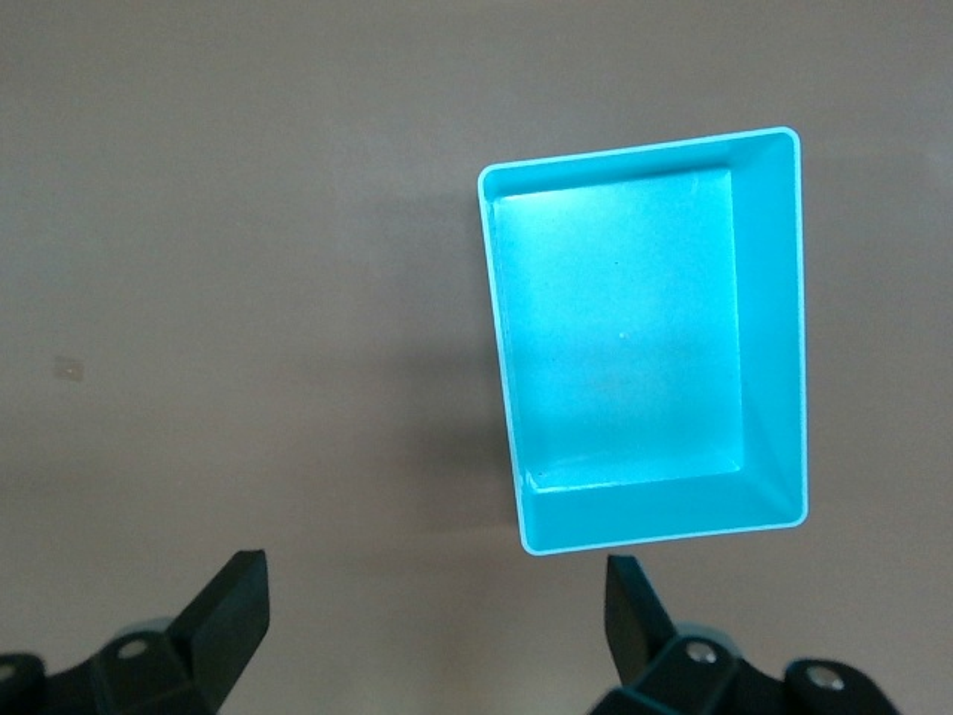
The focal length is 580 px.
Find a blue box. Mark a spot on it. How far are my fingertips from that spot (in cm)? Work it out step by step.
Where the fingertips would meet: at (442, 569), depth: about 16.4 cm
Blue box: at (646, 267), depth: about 53.5 cm
Forward = object depth - fingertip depth = 53.5 - 16.4 = 37.1 cm
Right of the fingertips: about 16.6 cm
Down from the fingertips: about -14.6 cm
Distance = sqrt(forward^2 + right^2 + down^2) = sqrt(37.1^2 + 16.6^2 + (-14.6)^2) = 43.2 cm
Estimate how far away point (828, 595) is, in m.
0.596
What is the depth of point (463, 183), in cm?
52.4
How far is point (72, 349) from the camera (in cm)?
55.7
